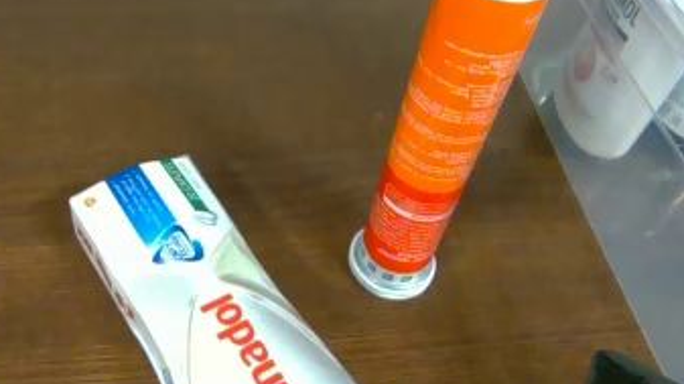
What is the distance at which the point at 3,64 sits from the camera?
31.3 cm

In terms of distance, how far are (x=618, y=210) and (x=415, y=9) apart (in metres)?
0.170

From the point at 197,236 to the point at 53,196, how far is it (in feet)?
0.269

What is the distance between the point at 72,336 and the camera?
23.1 centimetres

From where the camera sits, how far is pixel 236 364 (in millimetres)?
203

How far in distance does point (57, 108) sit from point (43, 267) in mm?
90

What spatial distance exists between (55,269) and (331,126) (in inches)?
5.62

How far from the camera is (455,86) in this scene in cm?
18.2

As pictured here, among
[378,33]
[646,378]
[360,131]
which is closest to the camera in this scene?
[646,378]

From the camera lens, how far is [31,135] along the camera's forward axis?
0.286 m

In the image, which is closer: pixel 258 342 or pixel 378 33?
pixel 258 342

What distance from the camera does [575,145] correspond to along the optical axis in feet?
1.066

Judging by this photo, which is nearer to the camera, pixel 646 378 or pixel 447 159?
pixel 646 378

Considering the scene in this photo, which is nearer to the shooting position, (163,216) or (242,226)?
(163,216)

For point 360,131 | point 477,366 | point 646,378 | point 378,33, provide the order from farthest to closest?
point 378,33 → point 360,131 → point 477,366 → point 646,378

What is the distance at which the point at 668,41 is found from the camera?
24.8 centimetres

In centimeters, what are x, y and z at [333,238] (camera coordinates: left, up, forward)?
(0.4, -1.9, 27.8)

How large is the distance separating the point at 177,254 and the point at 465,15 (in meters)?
0.123

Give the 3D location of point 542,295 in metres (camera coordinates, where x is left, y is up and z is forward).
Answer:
(-0.080, -0.041, 0.278)

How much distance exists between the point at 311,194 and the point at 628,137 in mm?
133

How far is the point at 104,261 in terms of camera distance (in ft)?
0.731

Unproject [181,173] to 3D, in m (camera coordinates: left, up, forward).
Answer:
(0.062, 0.007, 0.249)

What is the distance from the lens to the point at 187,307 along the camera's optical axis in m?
0.211
